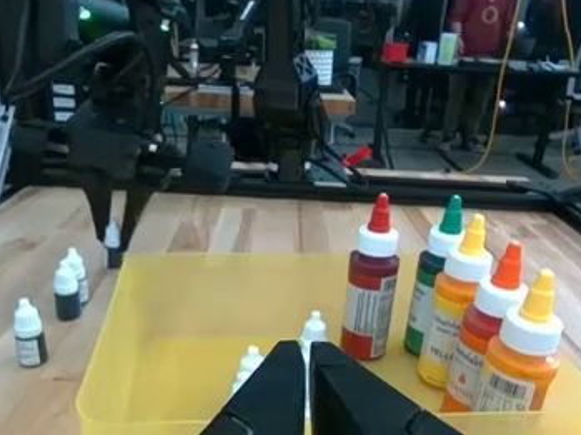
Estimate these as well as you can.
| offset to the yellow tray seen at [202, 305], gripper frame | Left: 56 mm, down: 107 mm, forward: 279 mm |
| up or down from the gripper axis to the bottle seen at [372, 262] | Down |
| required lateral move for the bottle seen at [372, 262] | Right |
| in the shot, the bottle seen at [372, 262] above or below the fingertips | Above |
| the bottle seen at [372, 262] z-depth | 367 mm |
